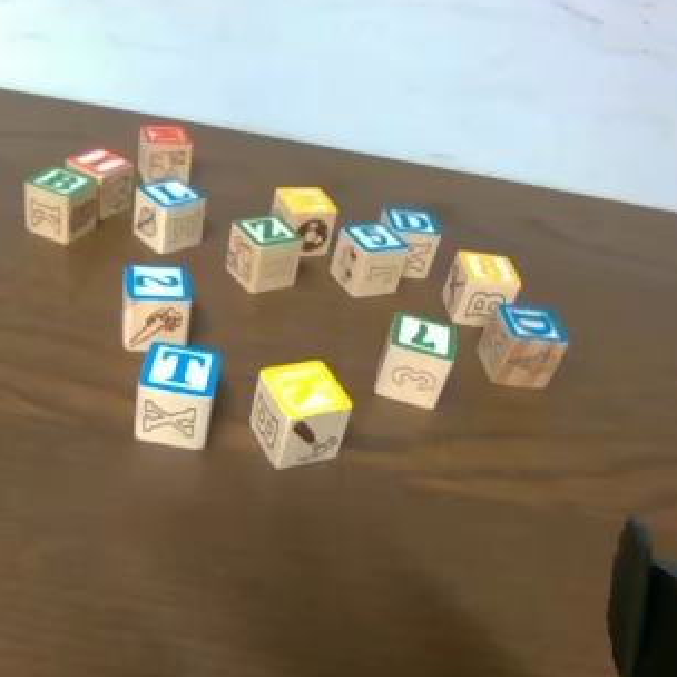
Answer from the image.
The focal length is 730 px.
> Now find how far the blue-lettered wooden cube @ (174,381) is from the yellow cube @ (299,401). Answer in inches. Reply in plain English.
They're about 1.9 inches apart.
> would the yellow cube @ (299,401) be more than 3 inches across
No
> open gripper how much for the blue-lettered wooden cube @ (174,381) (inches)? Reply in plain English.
Somewhere near 1.2 inches.
